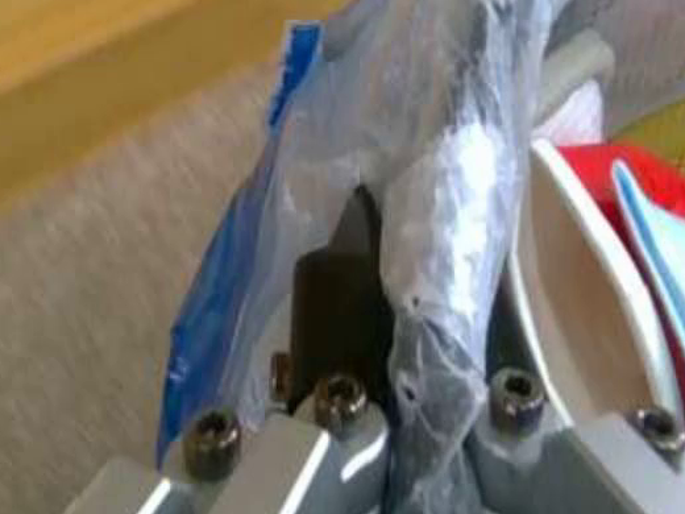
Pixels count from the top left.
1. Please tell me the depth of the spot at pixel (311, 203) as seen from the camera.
14.2 cm
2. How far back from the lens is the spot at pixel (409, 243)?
10.6 cm
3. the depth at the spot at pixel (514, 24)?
11.5 cm
